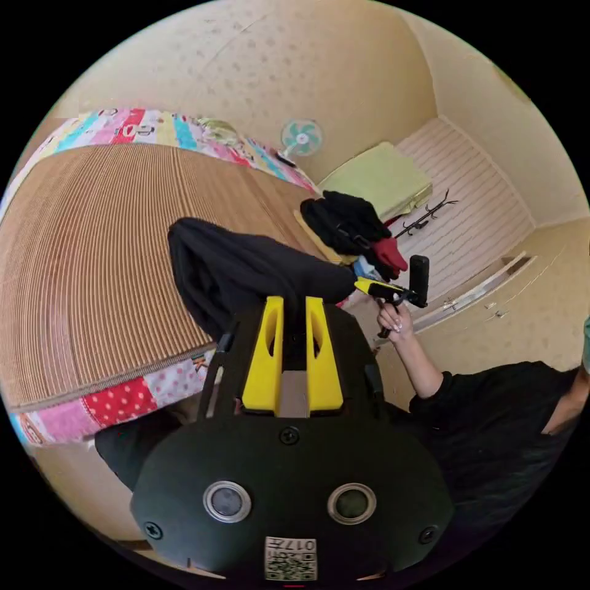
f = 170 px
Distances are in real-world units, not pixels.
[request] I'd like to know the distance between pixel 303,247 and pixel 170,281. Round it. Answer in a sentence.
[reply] It's about 0.55 m.
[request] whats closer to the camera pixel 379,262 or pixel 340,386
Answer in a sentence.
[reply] It's pixel 340,386.
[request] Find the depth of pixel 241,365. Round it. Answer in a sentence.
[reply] Its depth is about 0.07 m.
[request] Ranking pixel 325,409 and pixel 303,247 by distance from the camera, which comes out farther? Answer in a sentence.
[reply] Pixel 303,247 is more distant.
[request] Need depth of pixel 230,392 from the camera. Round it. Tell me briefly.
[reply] About 0.06 m from the camera.
